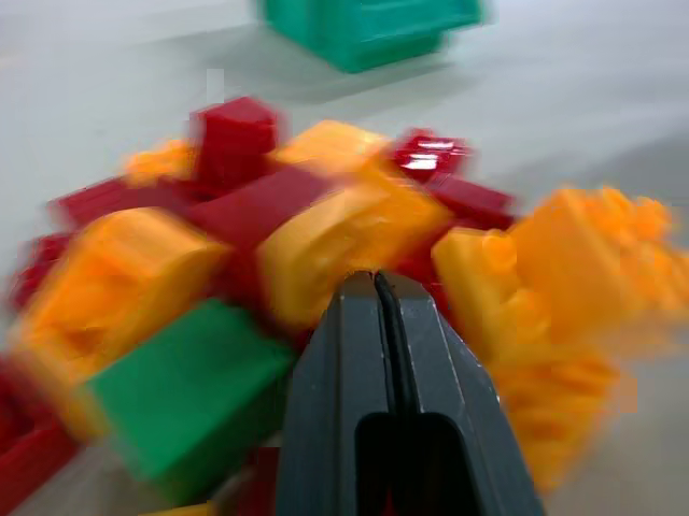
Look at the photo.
Quick one: depth of the green block near column 188, row 397 in inches? Use a full sentence.
In camera coordinates, the green block near column 188, row 397 has a depth of 3.5 in.
Quick one: depth of the surface at column 377, row 27 in inches? Use a full sentence.
In camera coordinates, the surface at column 377, row 27 has a depth of 10.6 in.
Quick one: depth of the surface at column 390, row 219 in inches? Use a full sentence.
In camera coordinates, the surface at column 390, row 219 has a depth of 4.9 in.
Quick one: depth of the surface at column 47, row 478 in inches? Use a full sentence.
In camera coordinates, the surface at column 47, row 478 has a depth of 4.1 in.
Quick one: depth of the surface at column 24, row 457 in inches? Use a full sentence.
In camera coordinates, the surface at column 24, row 457 has a depth of 3.8 in.
Quick one: depth of the surface at column 412, row 342 in inches? Use a full sentence.
In camera coordinates, the surface at column 412, row 342 has a depth of 2.6 in.
Looking at this photo, what's the depth of the surface at column 379, row 341 in inches? Use a full sentence.
The surface at column 379, row 341 sits 2.6 in from the camera.
